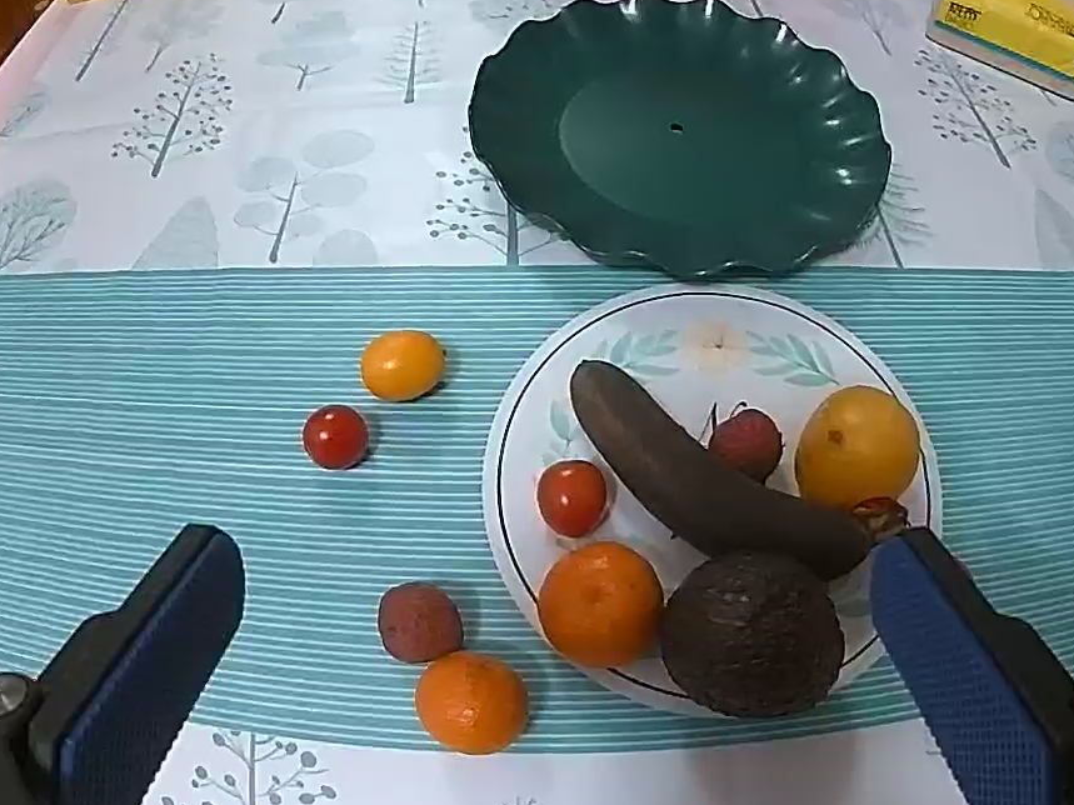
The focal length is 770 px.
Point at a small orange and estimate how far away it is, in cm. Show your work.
Pixel: (598, 596)
Edges: (538, 604), (663, 604)
Span in pixels = 663 − 538 = 125 px
True span ≈ 4.4 cm
Distance = focal length × true span ÷ span in pixels = 770 × 4.4 ÷ 125 = 27.1 cm
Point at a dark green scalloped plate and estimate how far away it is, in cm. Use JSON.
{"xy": [688, 139], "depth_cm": 43.2}
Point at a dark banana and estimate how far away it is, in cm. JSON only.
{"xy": [723, 511], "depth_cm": 27.9}
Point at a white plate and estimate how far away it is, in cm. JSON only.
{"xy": [723, 348], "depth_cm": 35.7}
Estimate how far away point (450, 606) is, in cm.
26.6
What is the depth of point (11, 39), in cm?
133.1
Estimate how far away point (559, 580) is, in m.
0.26
